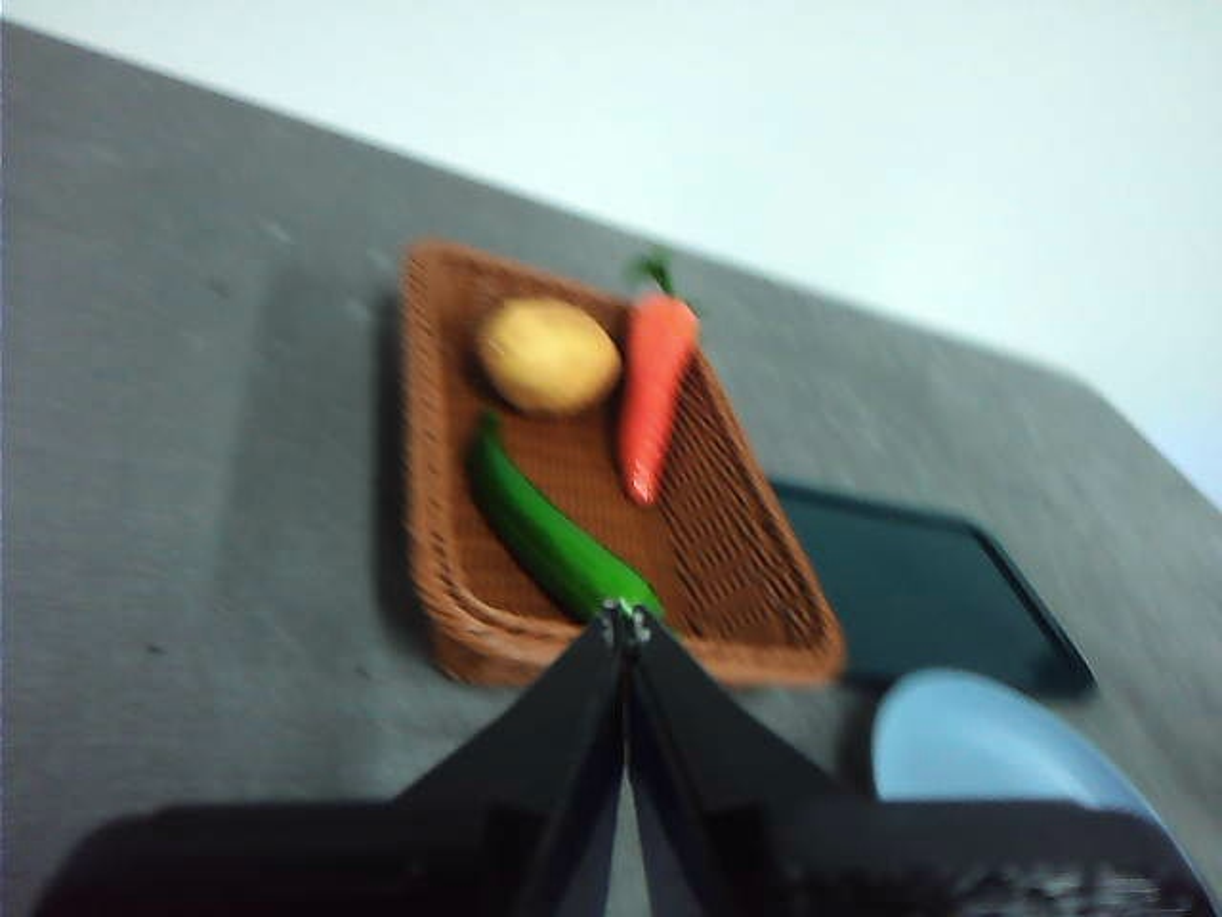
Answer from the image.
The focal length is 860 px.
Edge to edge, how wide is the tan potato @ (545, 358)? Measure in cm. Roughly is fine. Something like 8 cm.
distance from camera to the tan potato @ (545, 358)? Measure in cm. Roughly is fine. Close to 46 cm.
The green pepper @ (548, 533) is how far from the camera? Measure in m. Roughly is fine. Its depth is about 0.39 m.
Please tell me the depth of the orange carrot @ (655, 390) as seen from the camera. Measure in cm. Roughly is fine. 50 cm or so.
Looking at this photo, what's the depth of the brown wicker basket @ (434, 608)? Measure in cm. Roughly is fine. Around 30 cm.
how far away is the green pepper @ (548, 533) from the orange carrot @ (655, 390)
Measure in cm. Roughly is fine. It comes to 14 cm.
